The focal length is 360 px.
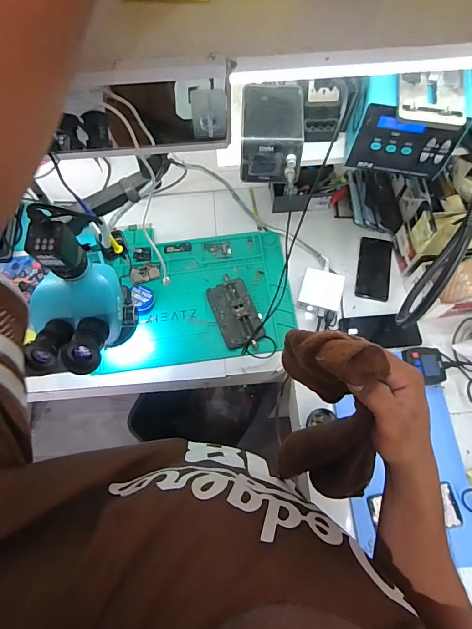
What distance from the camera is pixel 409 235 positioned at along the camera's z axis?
0.776m

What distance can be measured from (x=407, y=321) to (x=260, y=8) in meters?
0.507

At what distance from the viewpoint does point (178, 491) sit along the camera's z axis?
0.876ft

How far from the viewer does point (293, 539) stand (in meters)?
0.264

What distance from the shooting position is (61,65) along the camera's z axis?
0.801ft

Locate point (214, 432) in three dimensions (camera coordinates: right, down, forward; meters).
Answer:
(-0.077, 0.428, 1.319)

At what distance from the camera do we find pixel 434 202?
0.768 meters

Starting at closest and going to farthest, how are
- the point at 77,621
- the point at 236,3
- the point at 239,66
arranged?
the point at 77,621 → the point at 239,66 → the point at 236,3

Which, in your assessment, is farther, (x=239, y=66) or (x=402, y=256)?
(x=402, y=256)

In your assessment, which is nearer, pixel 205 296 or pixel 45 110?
pixel 45 110

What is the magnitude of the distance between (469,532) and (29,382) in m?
0.867

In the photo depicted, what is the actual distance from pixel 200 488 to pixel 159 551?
2.71 inches

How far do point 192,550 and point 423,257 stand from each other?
0.712 meters

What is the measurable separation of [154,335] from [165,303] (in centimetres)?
7.7

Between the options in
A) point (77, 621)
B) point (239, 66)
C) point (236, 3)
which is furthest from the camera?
point (236, 3)

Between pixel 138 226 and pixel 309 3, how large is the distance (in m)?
0.561

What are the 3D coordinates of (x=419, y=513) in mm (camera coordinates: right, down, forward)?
(170, 184, 336)

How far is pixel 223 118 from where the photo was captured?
1.291 feet

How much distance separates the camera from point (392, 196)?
0.878 m

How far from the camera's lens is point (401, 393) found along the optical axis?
32.3 centimetres

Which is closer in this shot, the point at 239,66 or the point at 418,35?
the point at 239,66

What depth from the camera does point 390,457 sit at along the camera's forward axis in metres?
0.320

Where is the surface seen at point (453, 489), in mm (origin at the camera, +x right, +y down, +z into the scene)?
(392, 315, 654)
